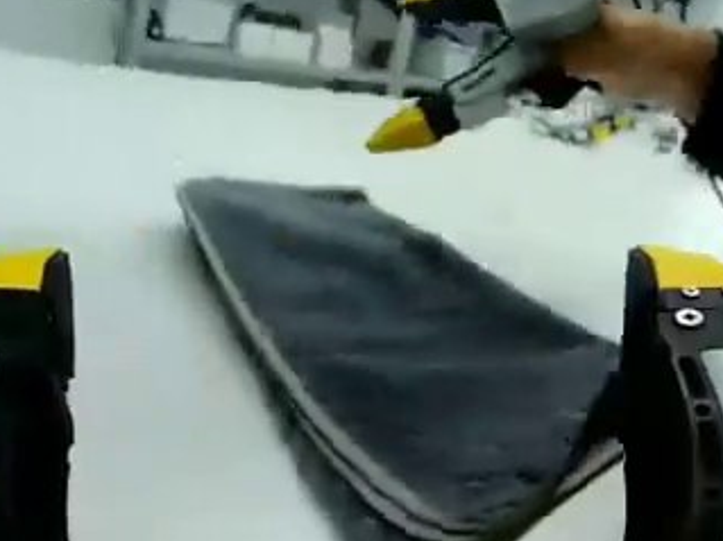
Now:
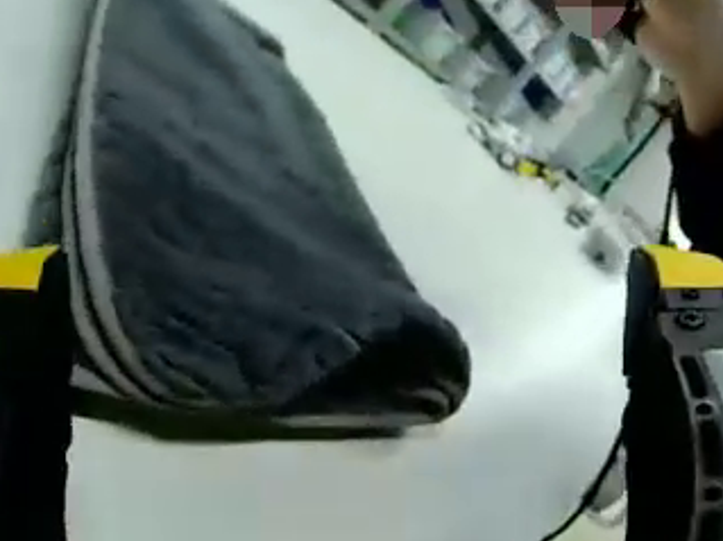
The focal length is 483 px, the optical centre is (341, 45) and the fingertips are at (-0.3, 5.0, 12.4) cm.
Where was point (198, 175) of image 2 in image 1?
[388, 370]
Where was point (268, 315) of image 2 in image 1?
[522, 438]
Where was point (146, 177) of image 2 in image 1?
[364, 400]
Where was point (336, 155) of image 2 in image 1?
[468, 265]
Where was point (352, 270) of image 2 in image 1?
[544, 361]
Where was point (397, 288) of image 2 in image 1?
[584, 349]
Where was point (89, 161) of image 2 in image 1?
[321, 412]
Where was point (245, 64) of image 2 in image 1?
[351, 236]
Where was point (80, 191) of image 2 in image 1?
[334, 440]
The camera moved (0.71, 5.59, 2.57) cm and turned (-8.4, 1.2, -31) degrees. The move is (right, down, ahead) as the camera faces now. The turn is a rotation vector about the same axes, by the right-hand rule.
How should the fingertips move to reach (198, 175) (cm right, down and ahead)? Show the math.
Match in image 1: (388, 370)
Lens distortion: too large to triangulate
Depth by eye ≈ 17.4 cm
Right of the camera ≈ -5.5 cm
Down from the camera ≈ 5.0 cm
Offset = (right, down, depth) - fingertips = (-5.5, 5.0, 17.4) - (-0.3, 5.0, 12.4) = (-5.2, 0.0, 5.0) cm
Between the fingers? no
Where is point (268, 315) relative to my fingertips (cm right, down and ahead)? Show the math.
Match in image 1: (522, 438)
Lens distortion: too large to triangulate
Depth by eye ≈ 13.2 cm
Right of the camera ≈ -2.3 cm
Down from the camera ≈ 8.4 cm
Offset = (right, down, depth) - fingertips = (-2.3, 8.4, 13.2) - (-0.3, 5.0, 12.4) = (-2.0, 3.4, 0.8) cm
Between the fingers? no
